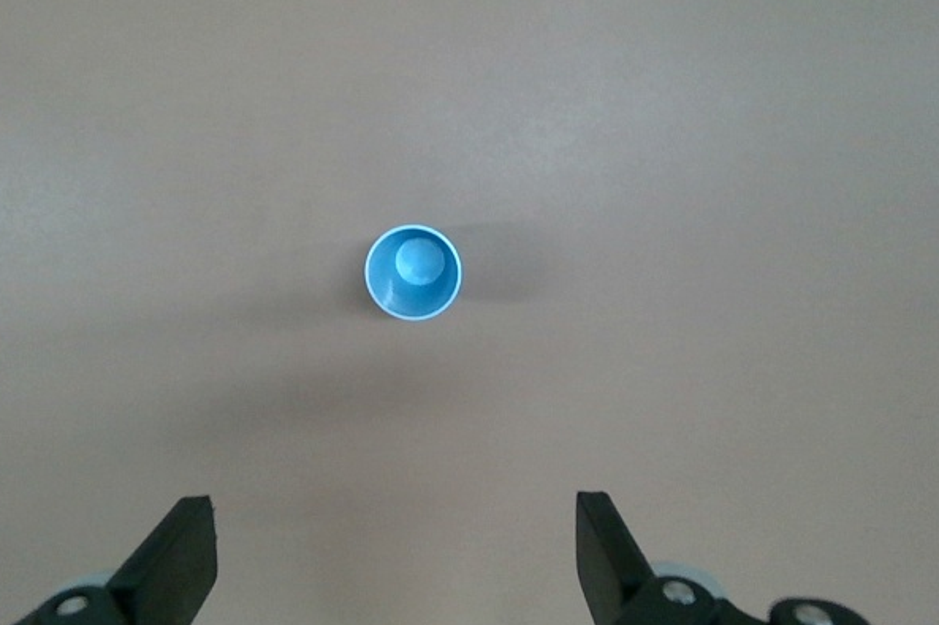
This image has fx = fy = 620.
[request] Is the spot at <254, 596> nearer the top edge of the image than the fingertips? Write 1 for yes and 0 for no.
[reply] 0
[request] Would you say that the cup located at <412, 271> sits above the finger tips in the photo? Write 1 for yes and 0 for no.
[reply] 1
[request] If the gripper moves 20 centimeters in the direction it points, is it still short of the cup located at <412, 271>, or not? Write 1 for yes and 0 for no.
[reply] 1
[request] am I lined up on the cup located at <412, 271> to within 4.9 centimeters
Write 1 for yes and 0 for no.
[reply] 1
